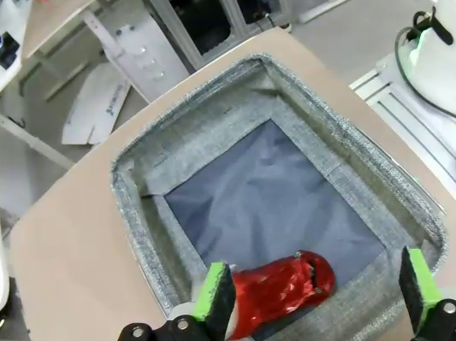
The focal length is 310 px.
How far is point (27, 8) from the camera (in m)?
1.09
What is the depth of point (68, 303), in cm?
34.8
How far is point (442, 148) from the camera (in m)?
0.45
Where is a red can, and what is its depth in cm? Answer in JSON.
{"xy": [277, 292], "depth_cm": 24.5}
